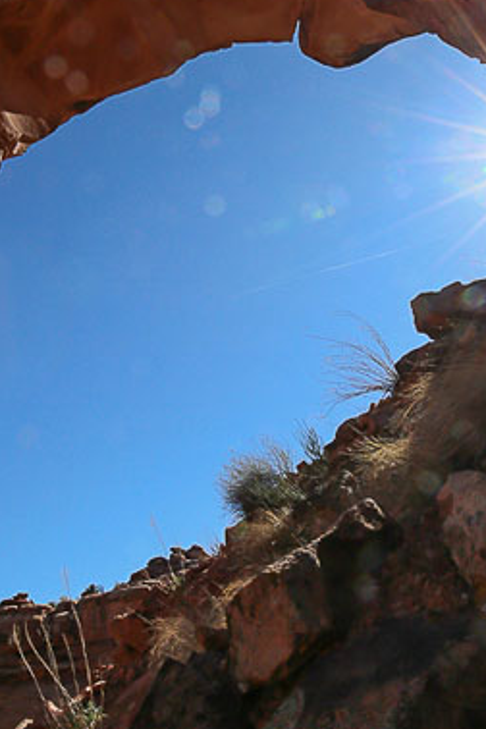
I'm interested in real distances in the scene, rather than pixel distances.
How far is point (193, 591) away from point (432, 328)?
330 centimetres

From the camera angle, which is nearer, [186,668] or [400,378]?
[186,668]

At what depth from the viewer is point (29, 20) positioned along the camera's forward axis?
7979 mm

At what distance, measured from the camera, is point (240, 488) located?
9390 mm

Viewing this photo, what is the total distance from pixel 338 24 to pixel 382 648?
24.4 ft

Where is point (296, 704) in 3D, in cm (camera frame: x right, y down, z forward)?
(22, 138, 342)

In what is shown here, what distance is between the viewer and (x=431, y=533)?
3.91 metres

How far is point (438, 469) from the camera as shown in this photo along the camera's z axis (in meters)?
4.36

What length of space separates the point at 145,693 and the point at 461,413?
229cm

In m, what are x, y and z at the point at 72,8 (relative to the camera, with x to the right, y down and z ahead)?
(-1.99, -4.14, 8.03)

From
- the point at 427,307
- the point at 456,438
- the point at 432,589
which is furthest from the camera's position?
the point at 427,307

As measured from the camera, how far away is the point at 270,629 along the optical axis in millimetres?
3800

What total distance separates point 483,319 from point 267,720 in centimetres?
332

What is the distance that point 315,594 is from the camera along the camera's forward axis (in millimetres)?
3766

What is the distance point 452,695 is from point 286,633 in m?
0.93

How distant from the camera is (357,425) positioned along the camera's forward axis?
26.3 feet

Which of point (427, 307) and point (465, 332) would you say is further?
point (427, 307)

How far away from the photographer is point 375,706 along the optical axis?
3069 mm

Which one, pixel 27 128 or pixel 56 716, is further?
pixel 27 128

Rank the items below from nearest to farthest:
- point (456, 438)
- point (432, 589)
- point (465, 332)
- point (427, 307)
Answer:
point (432, 589) → point (456, 438) → point (465, 332) → point (427, 307)

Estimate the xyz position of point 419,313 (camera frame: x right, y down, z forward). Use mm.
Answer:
(1770, -551, 7555)

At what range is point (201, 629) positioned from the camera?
4382 millimetres

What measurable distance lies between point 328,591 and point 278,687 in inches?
18.5
